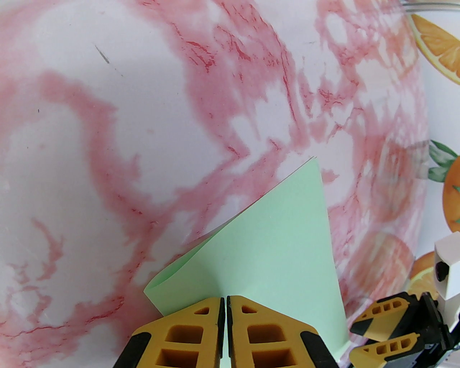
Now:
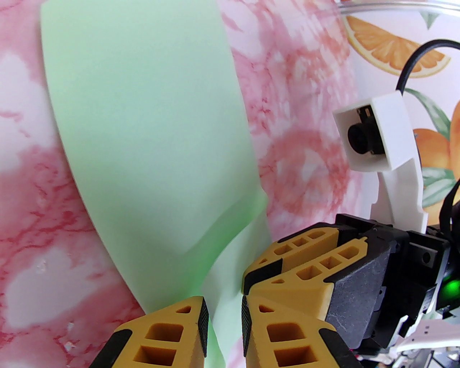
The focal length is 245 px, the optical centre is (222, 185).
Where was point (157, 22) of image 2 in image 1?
[264, 244]
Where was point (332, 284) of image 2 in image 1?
moved
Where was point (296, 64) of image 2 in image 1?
[382, 155]
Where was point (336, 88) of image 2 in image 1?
[412, 133]
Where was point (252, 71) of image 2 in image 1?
[343, 213]
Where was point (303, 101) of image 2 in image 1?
[383, 191]
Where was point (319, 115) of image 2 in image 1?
[394, 187]
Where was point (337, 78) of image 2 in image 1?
[413, 116]
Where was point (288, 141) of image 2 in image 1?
[364, 245]
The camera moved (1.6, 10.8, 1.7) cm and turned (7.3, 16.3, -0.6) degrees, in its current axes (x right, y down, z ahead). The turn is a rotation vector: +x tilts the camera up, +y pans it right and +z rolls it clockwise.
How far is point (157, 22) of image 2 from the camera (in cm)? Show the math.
In image 1: (264, 244)
Lens distortion: too large to triangulate
Estimated depth ≈ 8.2 cm
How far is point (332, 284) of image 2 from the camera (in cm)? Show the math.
In image 1: it moved, so can't triangulate
Estimated depth ≈ 8.4 cm
